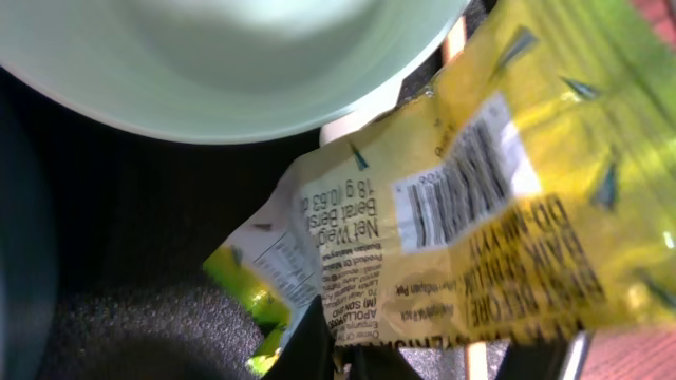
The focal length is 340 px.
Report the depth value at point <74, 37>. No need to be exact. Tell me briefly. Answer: 8cm or so.
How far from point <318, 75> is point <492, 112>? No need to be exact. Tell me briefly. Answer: 6cm or so.
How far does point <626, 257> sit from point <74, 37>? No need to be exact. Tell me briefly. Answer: Somewhere around 12cm.
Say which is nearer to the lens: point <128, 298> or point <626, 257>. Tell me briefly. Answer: Point <626, 257> is closer to the camera.
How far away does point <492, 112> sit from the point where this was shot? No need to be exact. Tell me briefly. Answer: Roughly 7cm.
